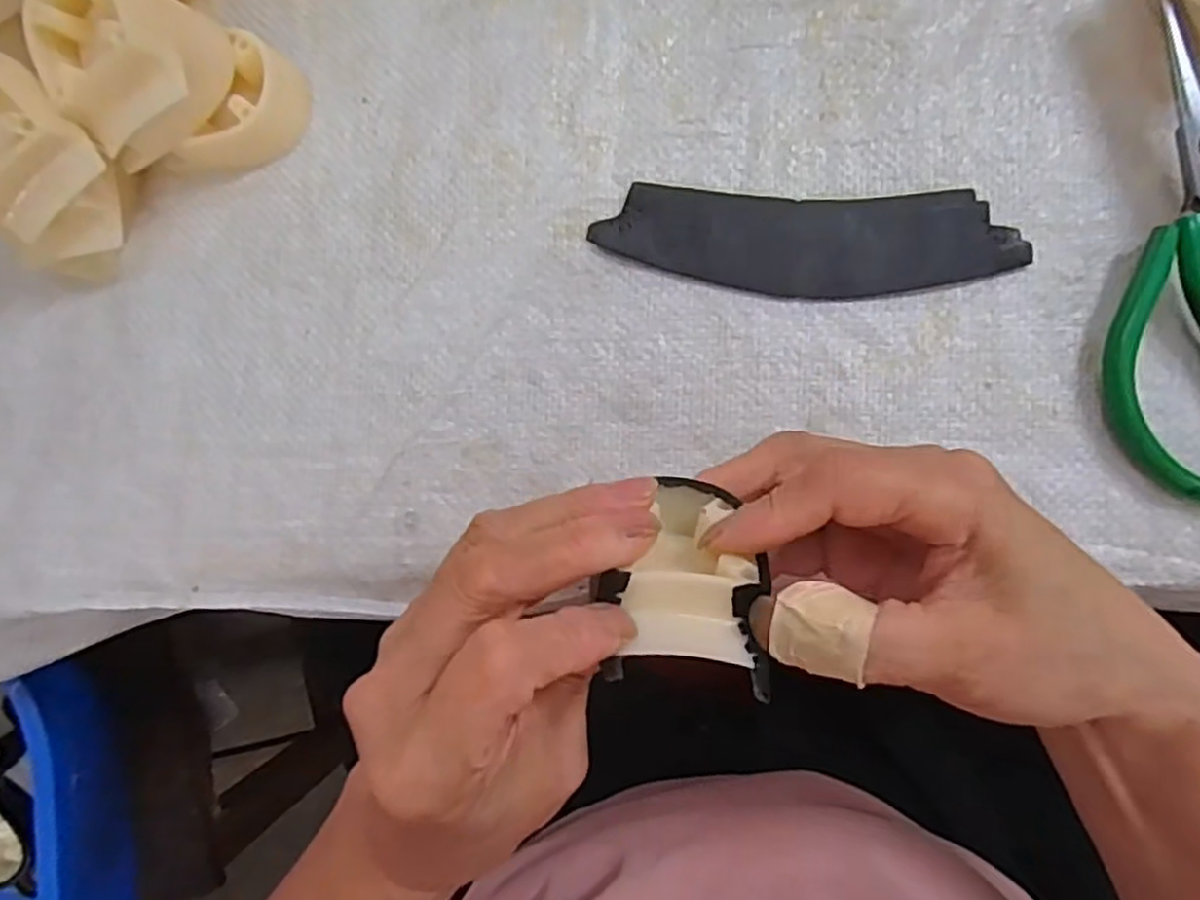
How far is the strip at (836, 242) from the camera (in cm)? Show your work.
Opposite edges: (587, 239), (1032, 247)
Real size: about 17.0 cm
Apparent size = sqrt((1032 - 587)^2 + (247 - 239)^2) = 445 px
Focal length: about 730 px
Depth = focal length * real size / apparent size = 730 * 17.0 / 445 = 27.9 cm
